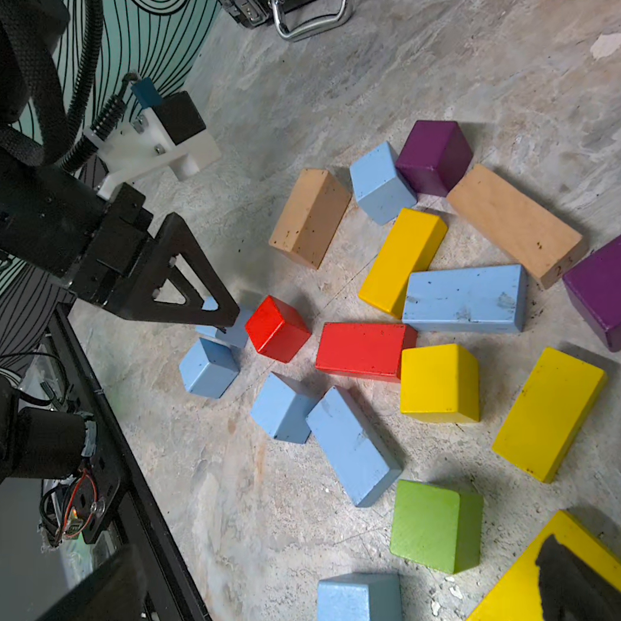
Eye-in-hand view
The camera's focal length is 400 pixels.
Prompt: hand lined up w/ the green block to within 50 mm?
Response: no

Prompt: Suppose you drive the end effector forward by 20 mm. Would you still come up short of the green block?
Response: yes

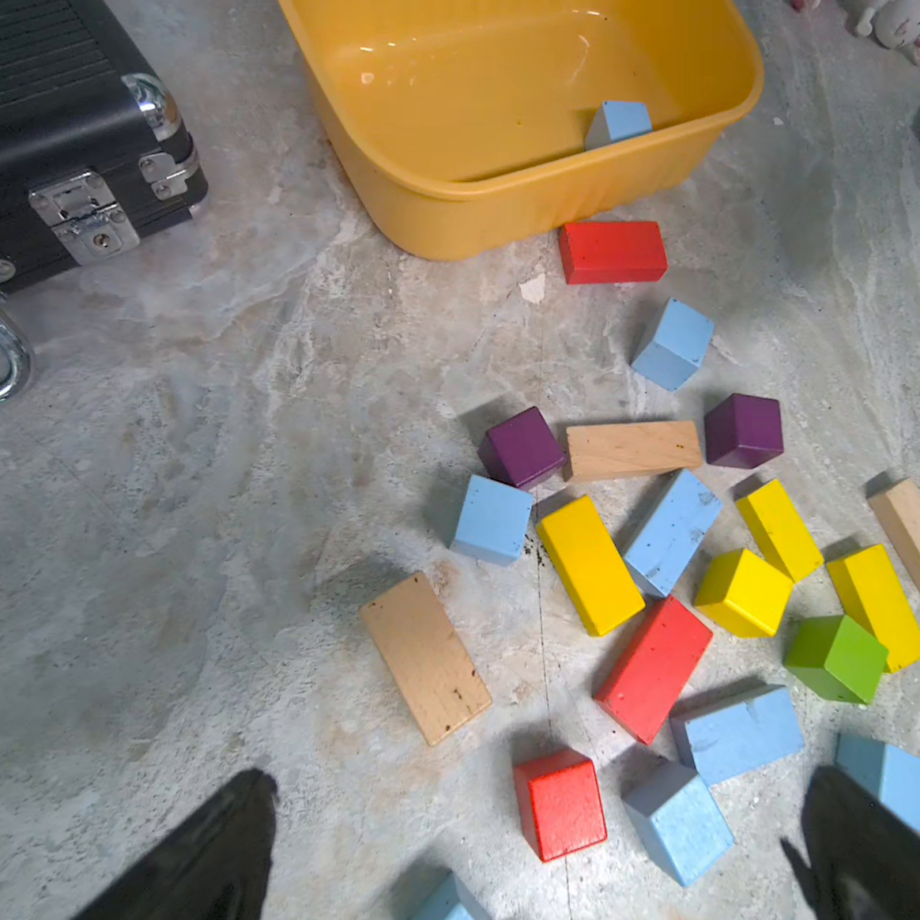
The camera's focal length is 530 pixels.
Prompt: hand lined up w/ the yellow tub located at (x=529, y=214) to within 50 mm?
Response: no

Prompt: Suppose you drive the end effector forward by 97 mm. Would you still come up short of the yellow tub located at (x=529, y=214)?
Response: yes

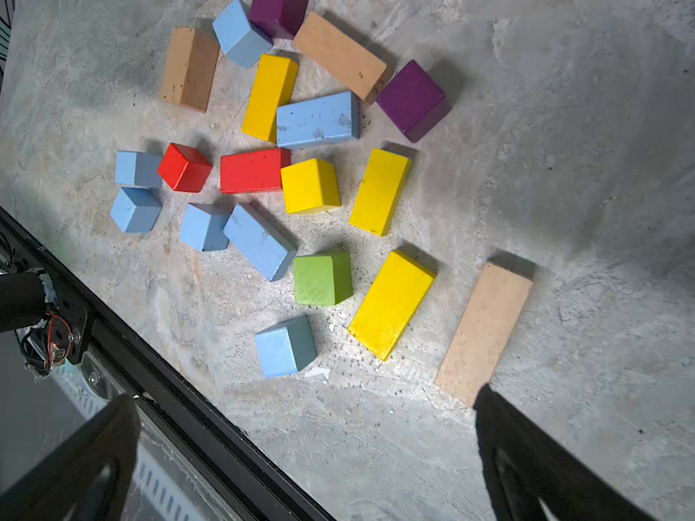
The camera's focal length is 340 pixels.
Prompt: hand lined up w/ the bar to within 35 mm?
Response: no

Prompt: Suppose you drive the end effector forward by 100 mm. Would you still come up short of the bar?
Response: yes

